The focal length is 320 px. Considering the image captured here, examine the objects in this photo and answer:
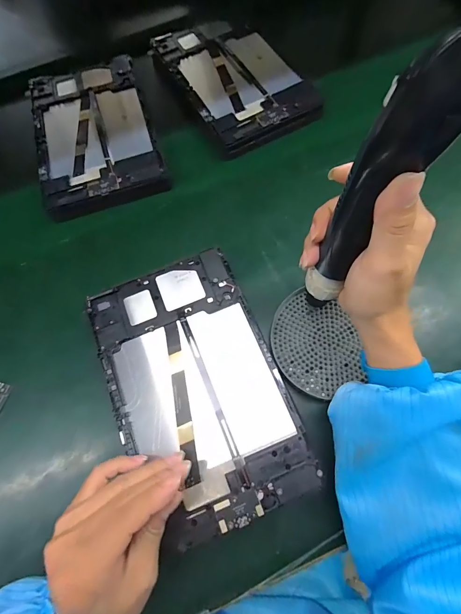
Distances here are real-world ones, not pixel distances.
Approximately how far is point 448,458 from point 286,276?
0.674ft

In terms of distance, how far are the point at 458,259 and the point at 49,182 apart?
48.4 cm

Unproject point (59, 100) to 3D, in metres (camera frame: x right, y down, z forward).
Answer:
(-0.238, -0.288, 0.447)

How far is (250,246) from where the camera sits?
365mm

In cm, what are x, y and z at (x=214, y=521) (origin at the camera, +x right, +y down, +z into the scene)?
(-1.3, 17.2, 25.8)

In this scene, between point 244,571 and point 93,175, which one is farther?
point 93,175

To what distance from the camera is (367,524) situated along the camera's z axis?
0.797ft

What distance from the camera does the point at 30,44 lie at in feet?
2.501

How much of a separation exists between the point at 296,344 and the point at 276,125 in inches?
10.94

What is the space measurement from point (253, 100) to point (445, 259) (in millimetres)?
310

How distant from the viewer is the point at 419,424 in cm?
21.0

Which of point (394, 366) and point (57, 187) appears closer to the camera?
point (394, 366)

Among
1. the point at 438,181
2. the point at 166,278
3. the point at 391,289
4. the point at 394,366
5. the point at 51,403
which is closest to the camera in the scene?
the point at 391,289

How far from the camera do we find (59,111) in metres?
0.441

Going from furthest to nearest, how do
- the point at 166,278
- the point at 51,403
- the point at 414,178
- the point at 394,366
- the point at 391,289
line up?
1. the point at 51,403
2. the point at 166,278
3. the point at 394,366
4. the point at 391,289
5. the point at 414,178

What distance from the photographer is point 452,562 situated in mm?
213

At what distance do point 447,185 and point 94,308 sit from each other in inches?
18.18

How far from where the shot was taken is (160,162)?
393mm

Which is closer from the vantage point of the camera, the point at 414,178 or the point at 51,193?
the point at 414,178

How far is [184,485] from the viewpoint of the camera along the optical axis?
0.268m

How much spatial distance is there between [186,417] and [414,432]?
177 millimetres

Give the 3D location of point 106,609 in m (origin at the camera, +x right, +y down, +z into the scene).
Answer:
(-0.076, 0.187, 0.198)

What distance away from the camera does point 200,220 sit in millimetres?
382
